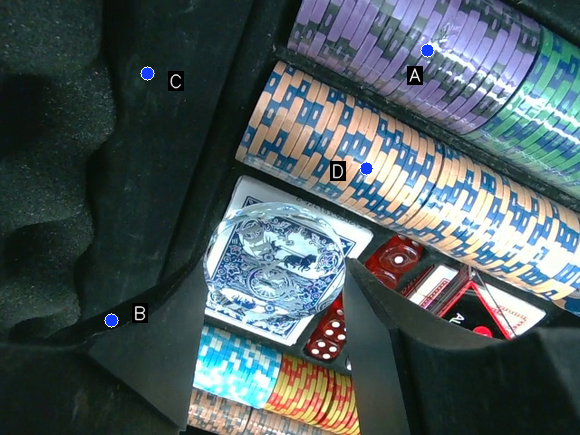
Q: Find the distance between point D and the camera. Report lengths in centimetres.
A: 12.3
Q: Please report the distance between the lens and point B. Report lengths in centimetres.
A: 8.2
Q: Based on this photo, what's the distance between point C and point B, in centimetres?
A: 6.9
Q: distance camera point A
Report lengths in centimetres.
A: 10.2
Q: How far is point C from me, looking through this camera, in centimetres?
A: 10.2
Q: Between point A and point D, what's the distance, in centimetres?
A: 4.0
